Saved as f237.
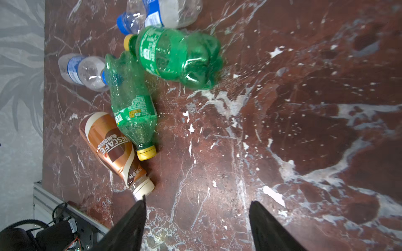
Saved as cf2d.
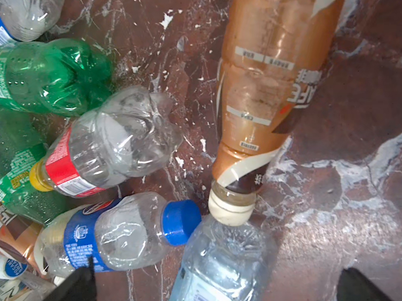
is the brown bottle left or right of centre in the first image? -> Left
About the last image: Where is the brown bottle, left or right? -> Right
